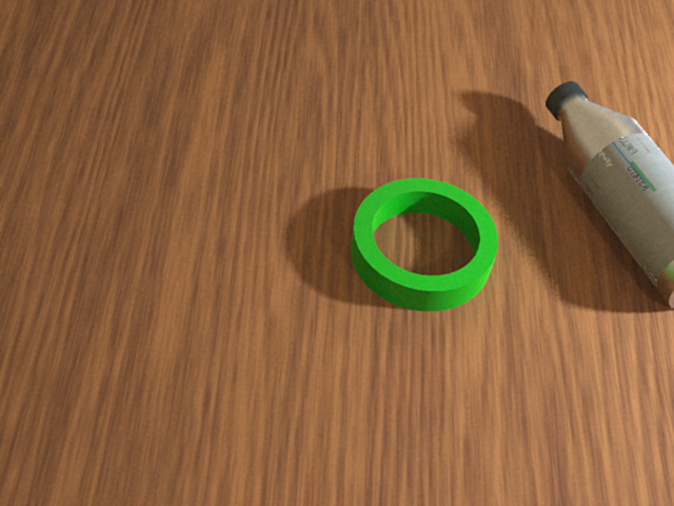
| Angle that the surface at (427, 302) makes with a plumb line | 0 deg |
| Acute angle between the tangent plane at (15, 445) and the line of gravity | 90 deg |
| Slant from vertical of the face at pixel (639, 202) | 43 deg |
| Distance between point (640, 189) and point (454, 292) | 0.152 m |
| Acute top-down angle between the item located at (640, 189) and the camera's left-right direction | 67 deg |
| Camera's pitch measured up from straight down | 38 deg |
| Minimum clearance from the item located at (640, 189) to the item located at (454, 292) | 0.081 m |
